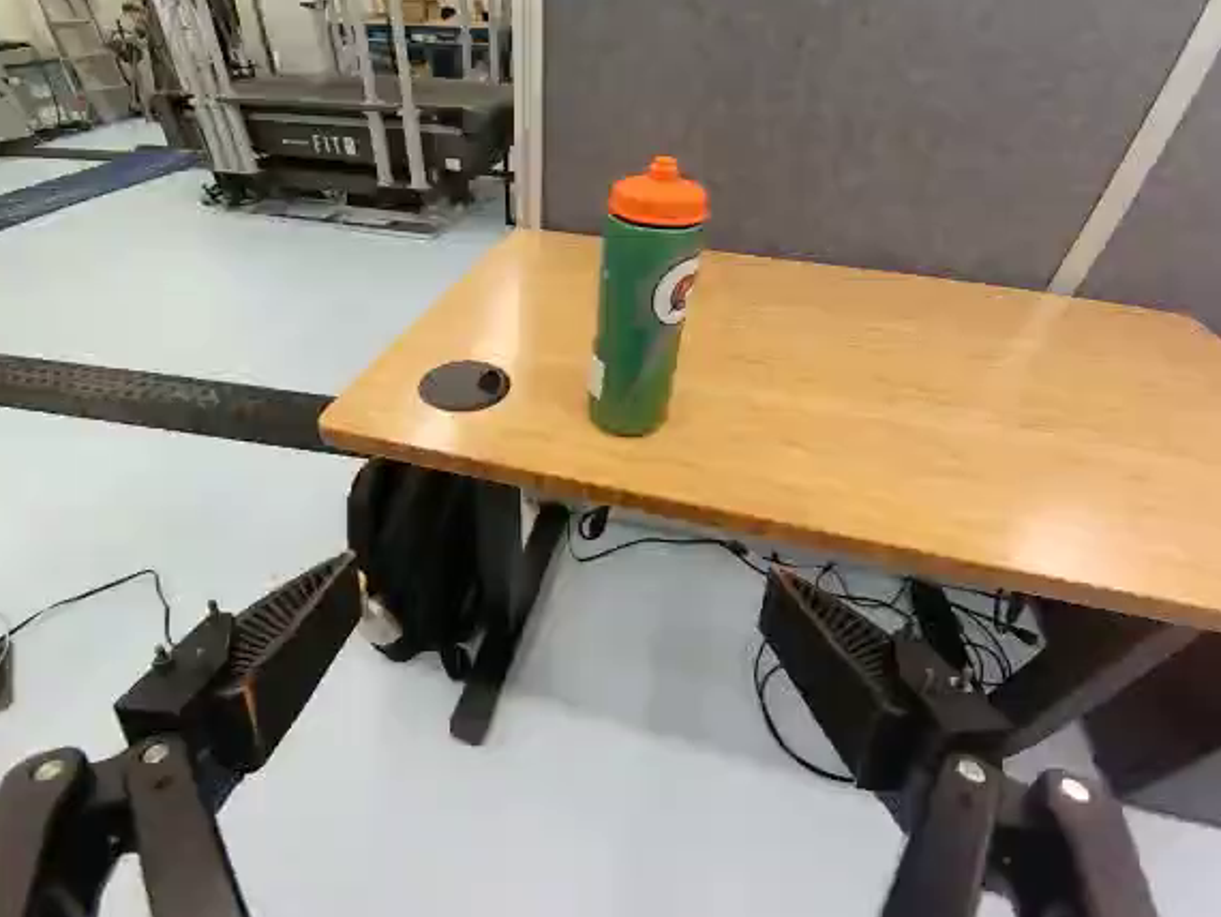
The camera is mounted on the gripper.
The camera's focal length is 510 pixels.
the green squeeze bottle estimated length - 8.3 inches
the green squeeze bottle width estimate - 2.6 inches
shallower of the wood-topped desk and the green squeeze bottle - the green squeeze bottle
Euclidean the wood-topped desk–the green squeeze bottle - 12.3 inches
